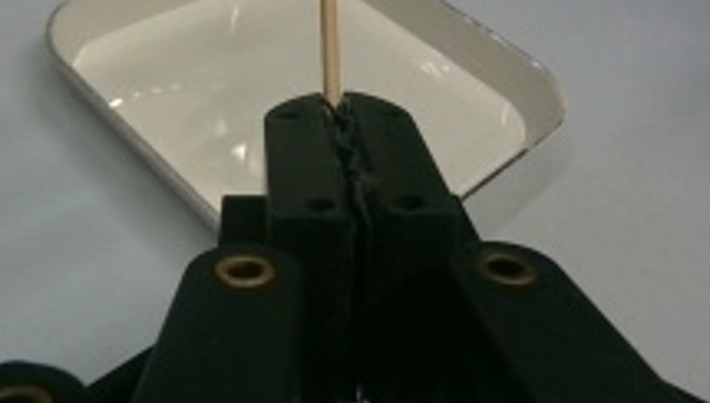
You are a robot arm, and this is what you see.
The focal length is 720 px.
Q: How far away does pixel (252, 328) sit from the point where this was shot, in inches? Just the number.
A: 2.6
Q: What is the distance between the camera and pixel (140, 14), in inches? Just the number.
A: 10.7
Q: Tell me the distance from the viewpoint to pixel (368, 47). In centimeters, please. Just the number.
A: 29.5
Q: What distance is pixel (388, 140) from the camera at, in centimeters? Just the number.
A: 9.5
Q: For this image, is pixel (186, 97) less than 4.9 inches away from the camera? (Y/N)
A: N.
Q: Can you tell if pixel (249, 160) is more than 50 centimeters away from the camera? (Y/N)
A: N.
